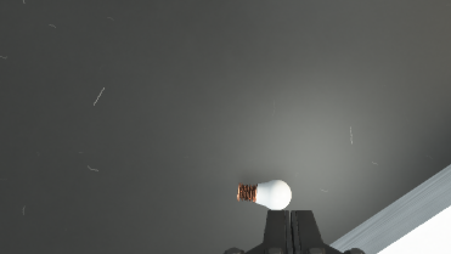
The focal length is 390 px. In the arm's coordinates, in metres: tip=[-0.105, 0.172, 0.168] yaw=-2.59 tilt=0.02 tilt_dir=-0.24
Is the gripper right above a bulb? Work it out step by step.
Bulb: pixel (266, 193)
Where the gripper would land: (285, 161)
Offset right in the picture ≈ -0.012 m
Offset up in the picture ≈ -0.015 m
Picture right, in the arm's axes = (cos(yaw), sin(yaw)) = (cos(-2.59), sin(-2.59)) = (-0.852, -0.524)
Picture up, in the arm's axes = (-sin(yaw), cos(yaw)) = (0.524, -0.852)
Move = offset right × picture right + offset up × picture up = -0.012 × (-0.852, -0.524) + (-0.015) × (0.524, -0.852) = (0.002, 0.019) m
New position = tip + move = (-0.105, 0.172) + (0.002, 0.019) = (-0.103, 0.191) m
Distance to move = √(0.002² + 0.019²) = 0.019 m
Lined up (within 0.02 m)? 0.019 < 0.02, so yes
